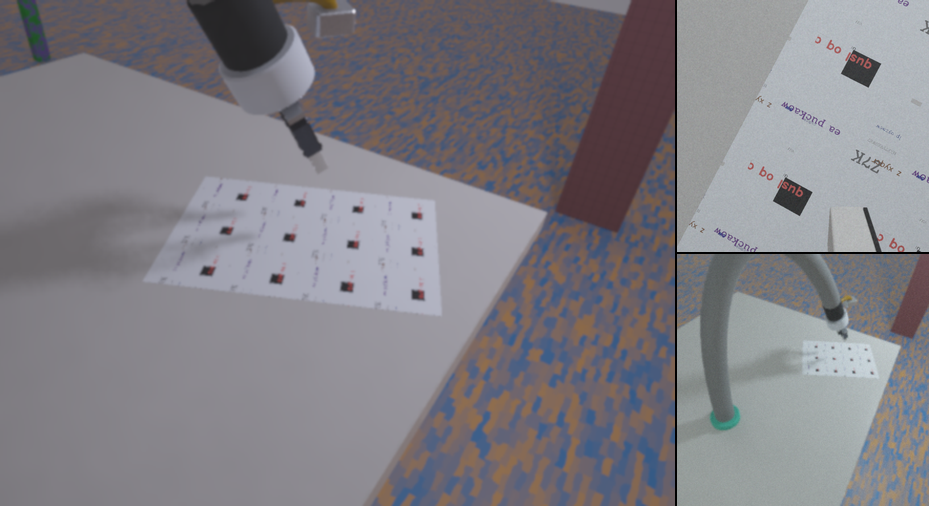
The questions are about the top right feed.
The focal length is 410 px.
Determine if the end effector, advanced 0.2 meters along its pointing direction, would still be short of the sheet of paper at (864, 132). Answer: no
